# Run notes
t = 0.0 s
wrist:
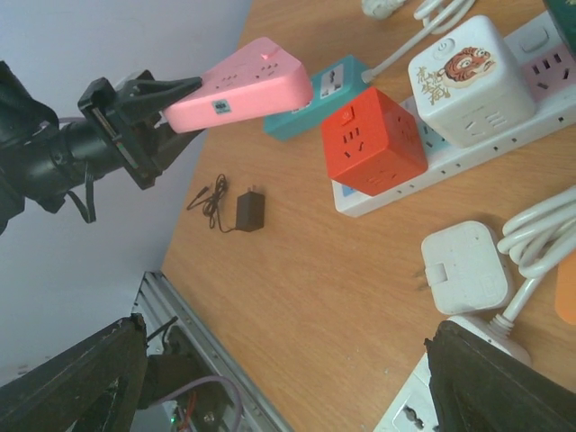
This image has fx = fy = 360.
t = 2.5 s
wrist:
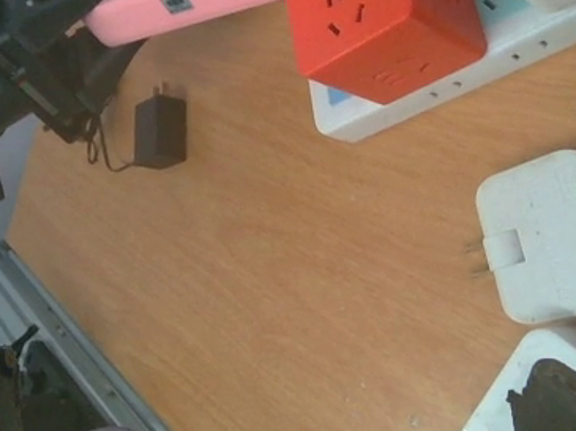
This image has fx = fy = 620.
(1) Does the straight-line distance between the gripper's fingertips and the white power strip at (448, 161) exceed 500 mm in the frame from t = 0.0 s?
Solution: no
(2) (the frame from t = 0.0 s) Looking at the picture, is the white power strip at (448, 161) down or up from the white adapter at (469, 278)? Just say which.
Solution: up
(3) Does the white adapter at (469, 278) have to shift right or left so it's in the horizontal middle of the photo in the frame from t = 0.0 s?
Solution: left
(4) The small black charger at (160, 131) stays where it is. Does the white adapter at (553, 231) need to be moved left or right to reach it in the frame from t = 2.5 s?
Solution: left
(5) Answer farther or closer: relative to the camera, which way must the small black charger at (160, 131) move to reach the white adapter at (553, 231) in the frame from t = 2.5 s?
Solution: closer
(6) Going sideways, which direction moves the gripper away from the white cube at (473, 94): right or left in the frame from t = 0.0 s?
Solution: left
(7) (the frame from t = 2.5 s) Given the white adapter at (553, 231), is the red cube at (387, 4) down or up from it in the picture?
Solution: up
